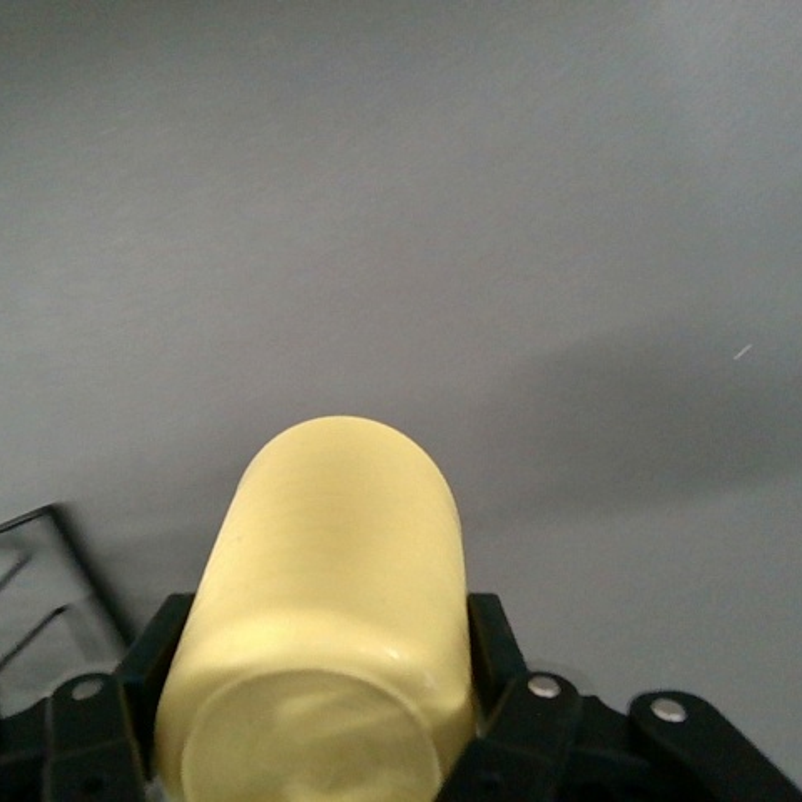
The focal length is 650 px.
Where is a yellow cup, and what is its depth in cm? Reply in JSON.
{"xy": [318, 685], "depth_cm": 10.4}
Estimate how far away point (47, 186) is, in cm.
31.4
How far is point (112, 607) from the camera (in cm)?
37.2
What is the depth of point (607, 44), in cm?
26.6
